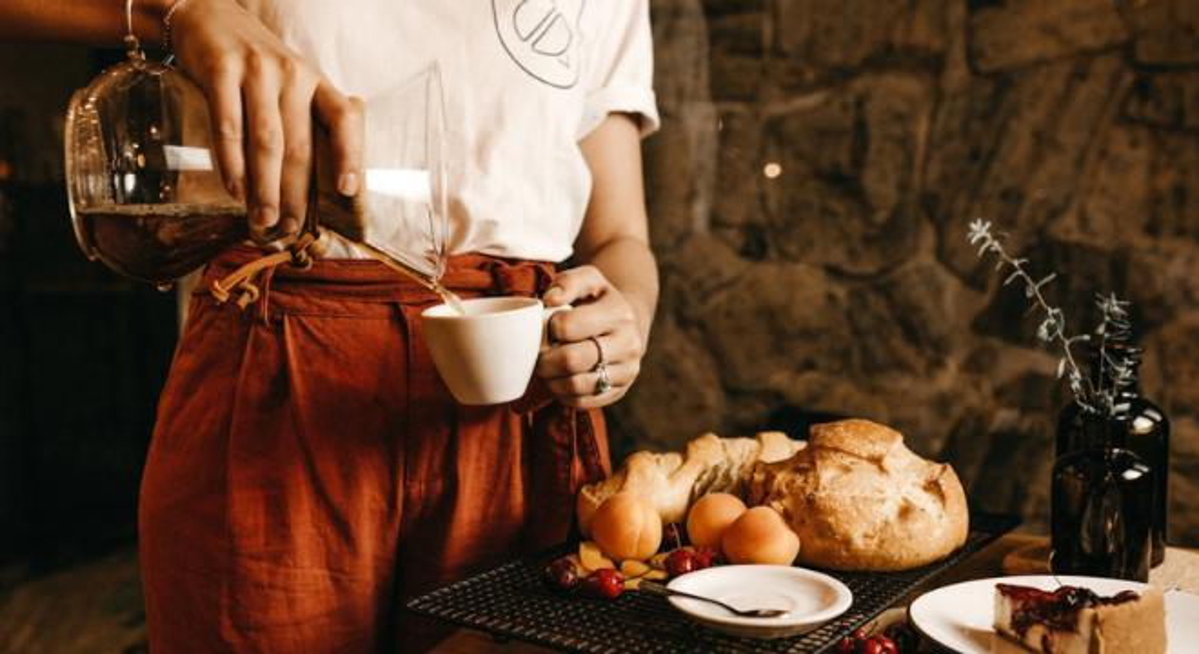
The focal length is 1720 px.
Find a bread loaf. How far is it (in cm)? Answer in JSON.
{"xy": [685, 475], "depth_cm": 128.9}
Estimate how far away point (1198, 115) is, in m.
1.919
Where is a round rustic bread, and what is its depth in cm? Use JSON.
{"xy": [863, 500], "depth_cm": 120.3}
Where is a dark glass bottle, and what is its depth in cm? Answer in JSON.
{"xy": [1130, 436], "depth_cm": 135.2}
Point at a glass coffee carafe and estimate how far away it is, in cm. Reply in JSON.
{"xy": [189, 200], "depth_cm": 94.9}
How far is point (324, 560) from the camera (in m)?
1.182
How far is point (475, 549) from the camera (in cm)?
121.0
